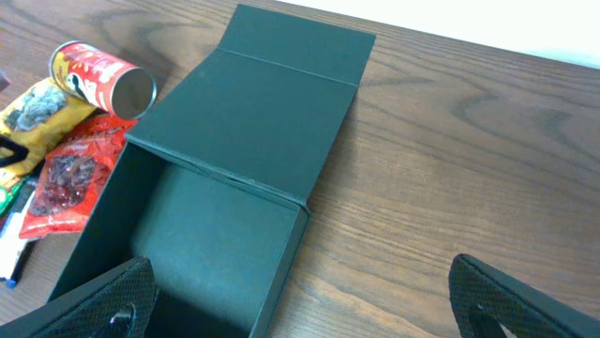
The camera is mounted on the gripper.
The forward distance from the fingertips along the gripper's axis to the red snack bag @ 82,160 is 10.1 in.
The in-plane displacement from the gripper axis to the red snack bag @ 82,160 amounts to 10.2 in left and 2.8 in down.
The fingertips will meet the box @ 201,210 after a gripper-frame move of 4.6 in left, 5.0 in down and 9.4 in forward.
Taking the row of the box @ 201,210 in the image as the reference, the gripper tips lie below it.
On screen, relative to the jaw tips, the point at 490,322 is lower.
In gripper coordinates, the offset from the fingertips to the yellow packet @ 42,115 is 12.8 in left, 1.1 in down and 11.8 in forward.
